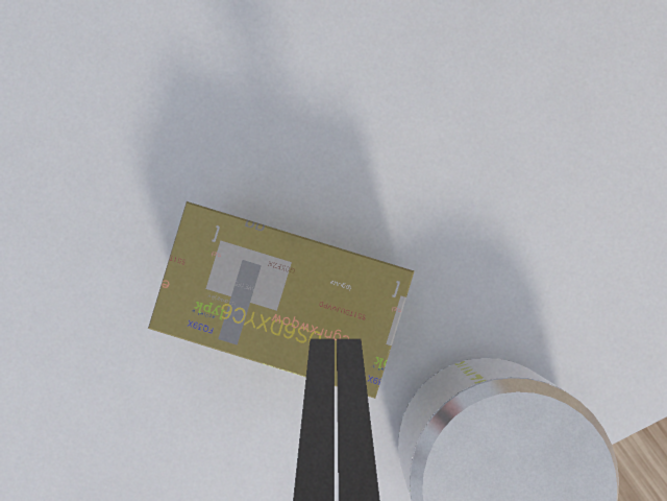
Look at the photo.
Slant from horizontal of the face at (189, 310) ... 0°
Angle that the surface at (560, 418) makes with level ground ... 0°
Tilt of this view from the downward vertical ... 0°
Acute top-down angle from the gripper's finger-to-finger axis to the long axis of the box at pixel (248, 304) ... 17°
